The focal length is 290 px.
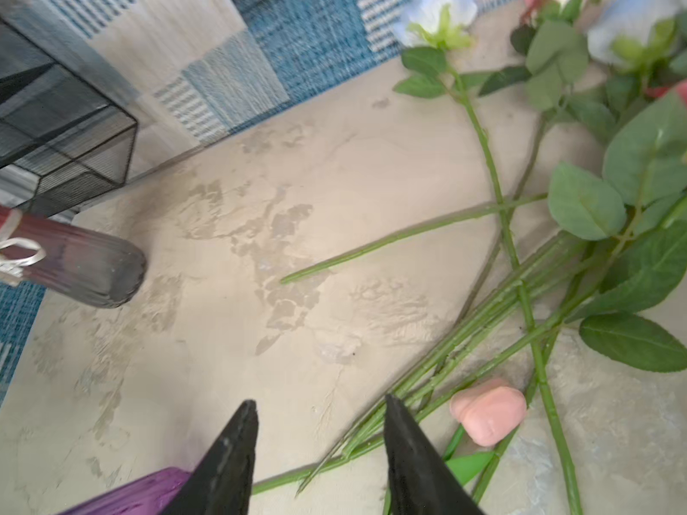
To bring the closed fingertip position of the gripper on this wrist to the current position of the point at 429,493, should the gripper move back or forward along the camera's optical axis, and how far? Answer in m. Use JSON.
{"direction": "back", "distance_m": 0.031}

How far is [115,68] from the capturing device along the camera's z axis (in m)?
0.405

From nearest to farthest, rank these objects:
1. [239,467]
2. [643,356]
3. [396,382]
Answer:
[239,467], [643,356], [396,382]

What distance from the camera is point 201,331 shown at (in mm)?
349

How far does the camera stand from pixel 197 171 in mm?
481

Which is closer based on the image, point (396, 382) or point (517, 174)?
point (396, 382)

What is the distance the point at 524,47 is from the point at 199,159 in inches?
18.78

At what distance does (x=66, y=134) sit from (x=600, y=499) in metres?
0.756

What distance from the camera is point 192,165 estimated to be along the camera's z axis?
1.623 ft

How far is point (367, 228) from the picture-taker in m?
0.310

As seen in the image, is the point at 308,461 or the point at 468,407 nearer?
the point at 468,407

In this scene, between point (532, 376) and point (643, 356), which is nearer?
point (643, 356)

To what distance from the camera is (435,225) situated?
11.07 inches

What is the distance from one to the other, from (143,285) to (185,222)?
0.111 metres

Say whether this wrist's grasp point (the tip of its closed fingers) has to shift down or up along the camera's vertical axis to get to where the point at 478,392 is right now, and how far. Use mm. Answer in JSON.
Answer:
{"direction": "down", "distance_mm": 37}

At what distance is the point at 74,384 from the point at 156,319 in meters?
0.181

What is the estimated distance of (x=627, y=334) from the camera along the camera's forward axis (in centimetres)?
19.0

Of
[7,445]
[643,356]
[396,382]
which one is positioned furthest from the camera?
[7,445]

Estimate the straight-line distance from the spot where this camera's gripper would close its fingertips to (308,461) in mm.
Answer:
195

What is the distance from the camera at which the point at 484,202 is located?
274mm

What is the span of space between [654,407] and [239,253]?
38.1 cm

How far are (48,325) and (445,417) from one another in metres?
0.691

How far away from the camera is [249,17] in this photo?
36.6cm

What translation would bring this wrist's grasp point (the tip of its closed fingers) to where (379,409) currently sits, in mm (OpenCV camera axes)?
(37, 67, 147)

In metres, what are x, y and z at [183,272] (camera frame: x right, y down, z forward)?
(-0.231, 0.020, 0.401)

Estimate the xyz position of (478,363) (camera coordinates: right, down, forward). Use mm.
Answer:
(102, 76, 233)

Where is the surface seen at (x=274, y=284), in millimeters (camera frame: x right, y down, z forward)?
(-81, 29, 331)
